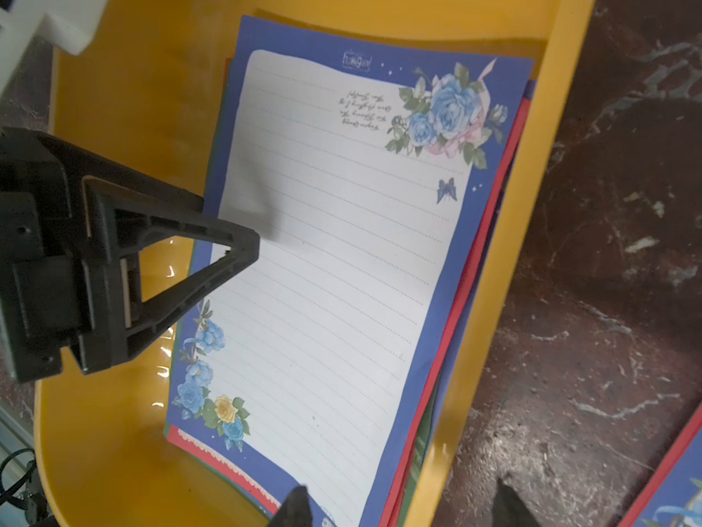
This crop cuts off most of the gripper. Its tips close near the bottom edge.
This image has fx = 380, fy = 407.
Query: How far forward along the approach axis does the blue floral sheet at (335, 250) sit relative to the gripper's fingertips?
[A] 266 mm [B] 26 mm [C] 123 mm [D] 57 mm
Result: C
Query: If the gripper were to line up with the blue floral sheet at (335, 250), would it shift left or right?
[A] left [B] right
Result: A
